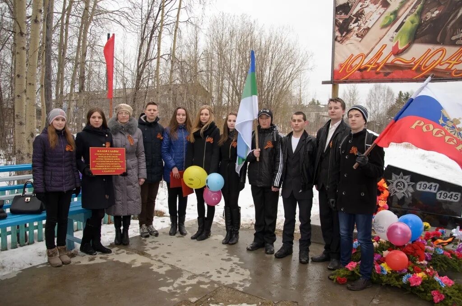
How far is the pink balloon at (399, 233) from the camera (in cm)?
385.9
